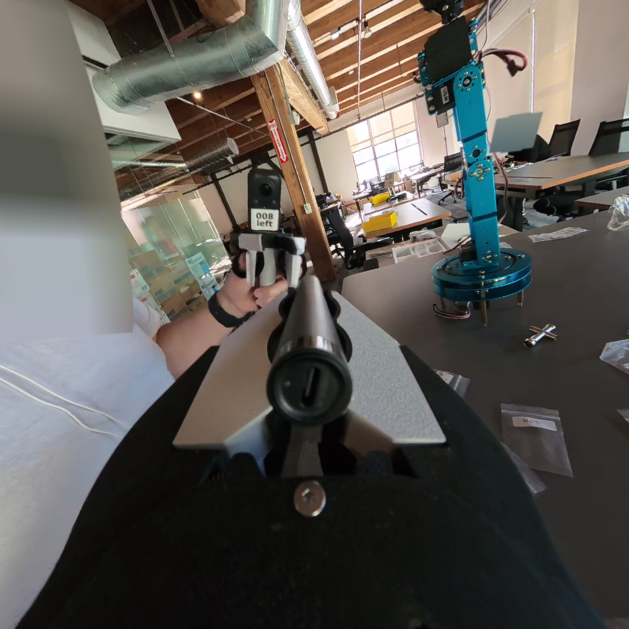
Estimate depth: pixel (492, 422). Use centimeters. Number only.
24.7
Estimate depth: pixel (291, 154). Use centimeters. Number only.
328.0
What's the depth of pixel (347, 346) in this frame in centimeters? Number only.
9.4
Can you tell how far pixel (190, 338) is from the camera in centimeters? Number only.
42.7
